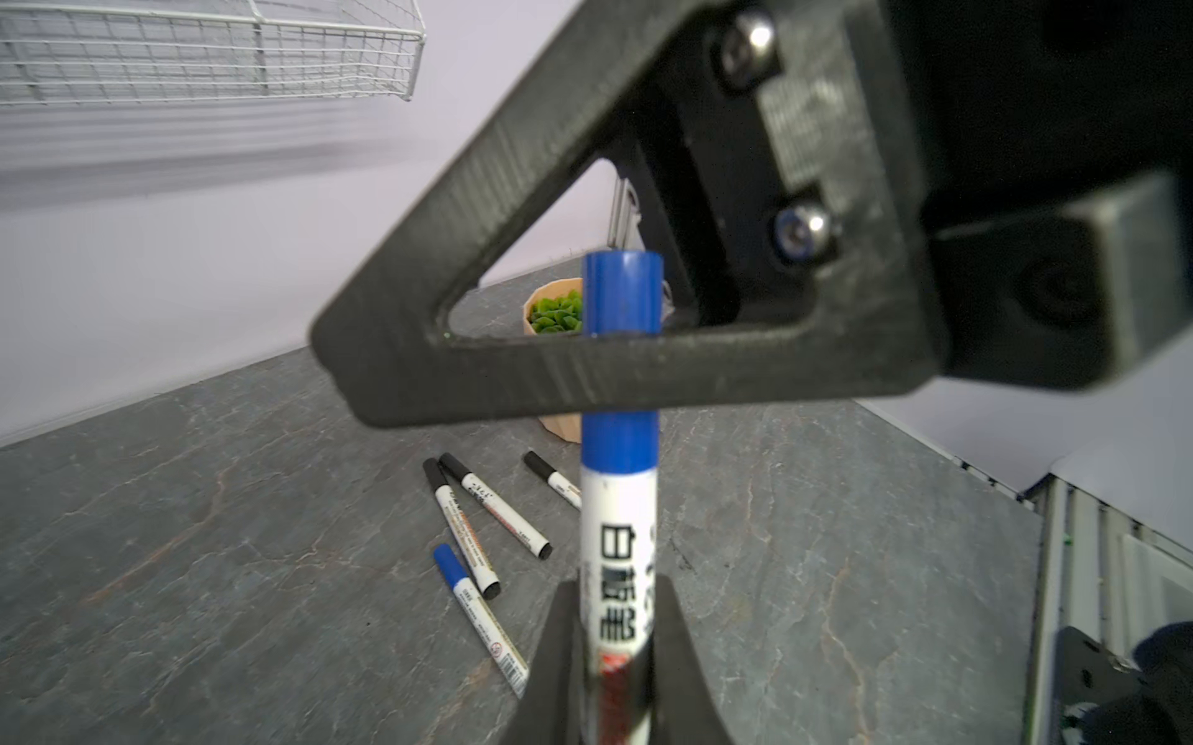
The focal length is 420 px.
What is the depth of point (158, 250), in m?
0.397
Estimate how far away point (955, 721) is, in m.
0.307
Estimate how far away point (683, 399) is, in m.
0.056
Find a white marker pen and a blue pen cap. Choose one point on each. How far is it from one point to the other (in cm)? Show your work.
White marker pen: at (507, 516), depth ~ 36.3 cm
Blue pen cap: at (611, 280), depth ~ 6.2 cm
Offset in the image plane ~ 15.8 cm
Depth offset = 36.3 - 6.2 = 30.1 cm
Distance = sqrt(offset in the image plane**2 + depth offset**2) = sqrt(15.8**2 + 30.1**2) = 34.0 cm
